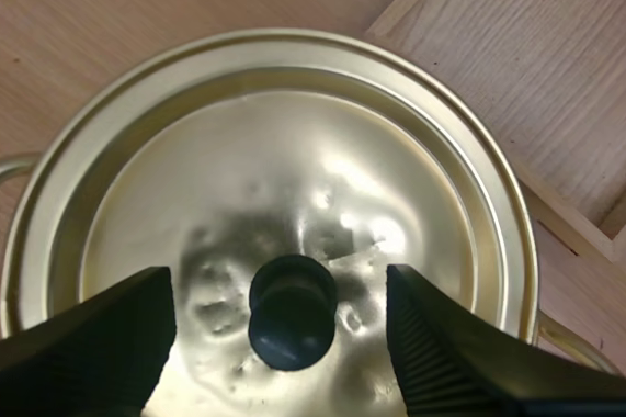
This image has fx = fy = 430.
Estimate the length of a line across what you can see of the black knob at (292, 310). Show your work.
Physical span ≈ 3.4 cm
Endpoints: (290, 371), (294, 255)
Span in pixels = sqrt((294 - 290)^2 + (371 - 255)^2) = 116 px
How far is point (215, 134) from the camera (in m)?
0.14
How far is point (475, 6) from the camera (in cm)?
21.2
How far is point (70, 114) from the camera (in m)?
0.20
